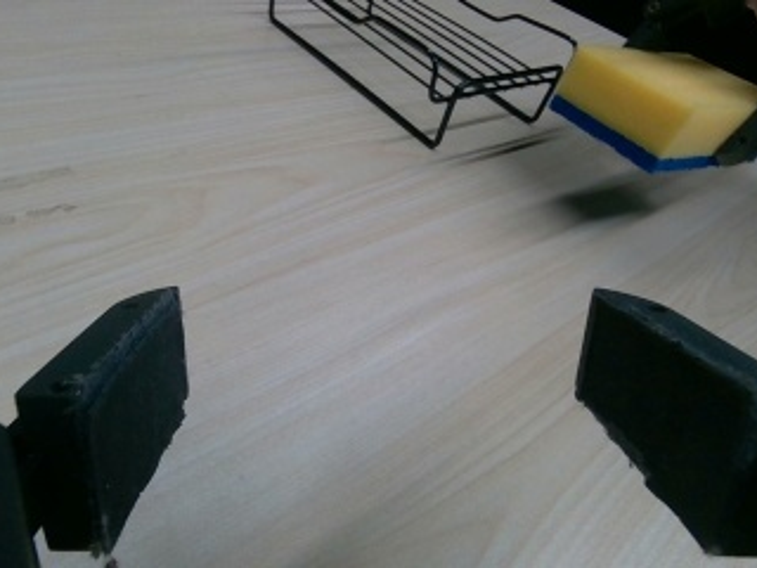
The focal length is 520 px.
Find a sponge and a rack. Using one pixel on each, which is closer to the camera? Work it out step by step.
Sponge: pixel (654, 100), depth ≈ 22.8 cm
Rack: pixel (450, 69), depth ≈ 38.5 cm
Depths: 22.8 < 38.5
Closer to the camera: sponge
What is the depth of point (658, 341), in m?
0.080
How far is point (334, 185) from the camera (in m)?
0.274
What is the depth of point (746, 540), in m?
0.070
